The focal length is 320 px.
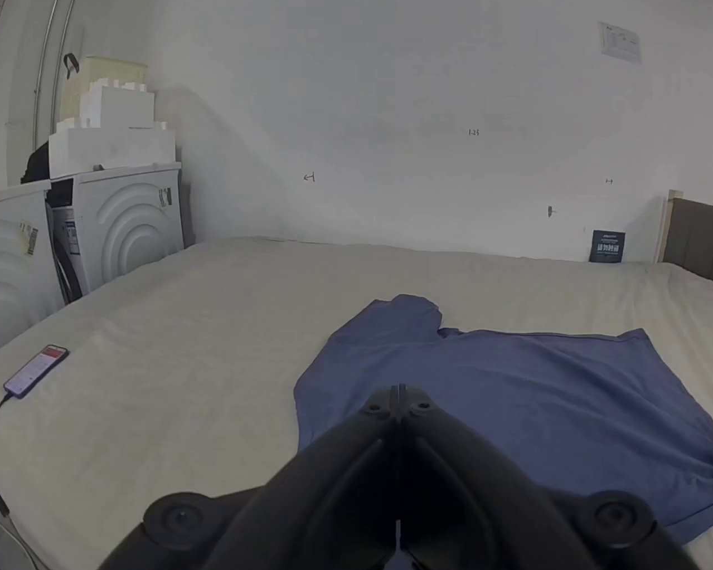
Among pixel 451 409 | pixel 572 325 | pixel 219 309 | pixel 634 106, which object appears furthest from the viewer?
pixel 634 106

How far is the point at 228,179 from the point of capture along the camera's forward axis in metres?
1.309

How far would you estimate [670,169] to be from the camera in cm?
85.6

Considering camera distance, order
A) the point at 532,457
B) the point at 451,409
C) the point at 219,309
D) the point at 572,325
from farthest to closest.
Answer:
the point at 219,309 > the point at 572,325 > the point at 451,409 > the point at 532,457

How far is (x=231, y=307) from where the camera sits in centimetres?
68.3

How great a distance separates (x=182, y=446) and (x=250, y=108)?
129.2 cm

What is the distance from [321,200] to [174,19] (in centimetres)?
130.5

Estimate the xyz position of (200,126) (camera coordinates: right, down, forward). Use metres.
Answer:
(-0.745, -0.710, 1.249)

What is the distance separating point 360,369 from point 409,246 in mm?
851

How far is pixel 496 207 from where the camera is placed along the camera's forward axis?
3.679 ft

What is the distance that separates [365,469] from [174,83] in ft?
5.820

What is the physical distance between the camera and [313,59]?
3.460 feet

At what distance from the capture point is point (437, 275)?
883mm

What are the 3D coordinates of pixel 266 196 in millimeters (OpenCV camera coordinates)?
(-395, -373, 1300)

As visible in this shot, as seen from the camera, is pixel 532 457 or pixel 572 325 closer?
pixel 532 457

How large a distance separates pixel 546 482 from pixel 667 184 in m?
1.467

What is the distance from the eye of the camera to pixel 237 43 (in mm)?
1076

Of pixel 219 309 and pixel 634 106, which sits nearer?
pixel 219 309

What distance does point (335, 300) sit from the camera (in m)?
0.723

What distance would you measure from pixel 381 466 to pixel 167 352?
1.829 feet

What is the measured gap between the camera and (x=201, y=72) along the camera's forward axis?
45.39 inches

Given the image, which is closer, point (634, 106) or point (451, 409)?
point (451, 409)

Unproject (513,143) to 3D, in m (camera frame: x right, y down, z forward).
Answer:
(0.588, -0.536, 1.020)
